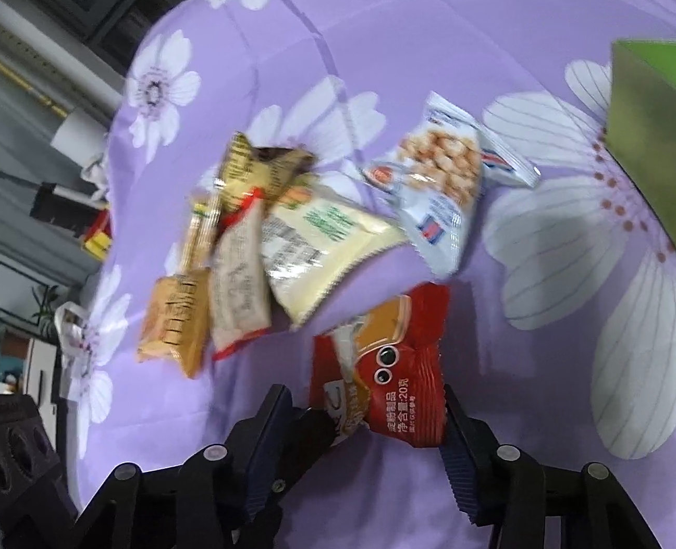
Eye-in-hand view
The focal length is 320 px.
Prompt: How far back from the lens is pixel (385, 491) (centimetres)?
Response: 11.3 cm

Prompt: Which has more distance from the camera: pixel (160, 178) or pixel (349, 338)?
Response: Pixel (160, 178)

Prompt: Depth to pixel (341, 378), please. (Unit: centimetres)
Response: 12.1 cm

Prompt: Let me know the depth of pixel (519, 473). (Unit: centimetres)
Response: 5.8 cm

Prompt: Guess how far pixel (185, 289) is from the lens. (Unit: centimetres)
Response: 21.0 cm

